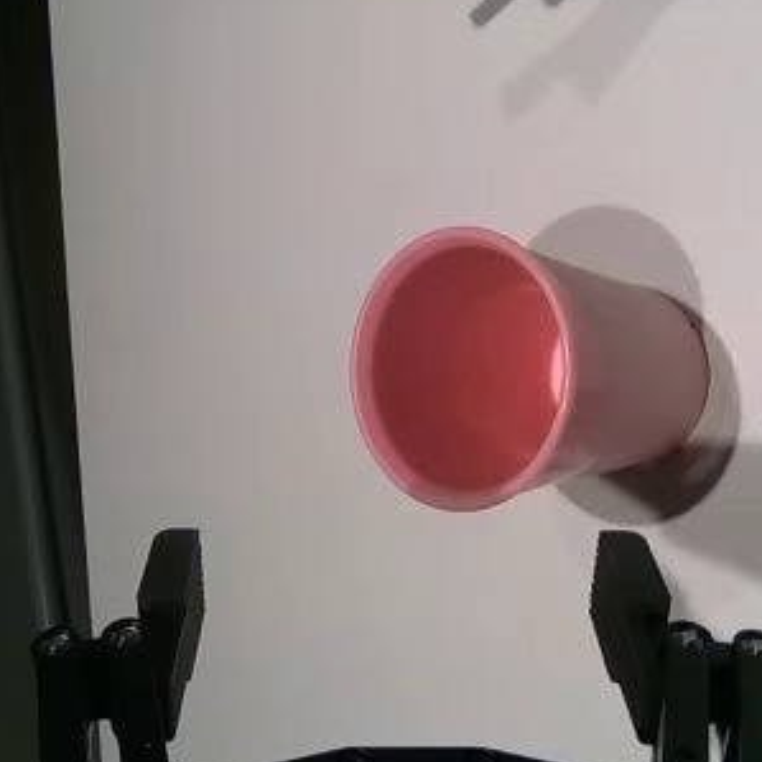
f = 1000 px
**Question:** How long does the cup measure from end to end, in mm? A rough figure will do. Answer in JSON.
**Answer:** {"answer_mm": 95}

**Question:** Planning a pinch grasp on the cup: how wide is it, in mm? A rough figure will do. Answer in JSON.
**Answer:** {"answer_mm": 59}

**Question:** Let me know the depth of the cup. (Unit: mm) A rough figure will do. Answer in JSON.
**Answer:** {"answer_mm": 295}

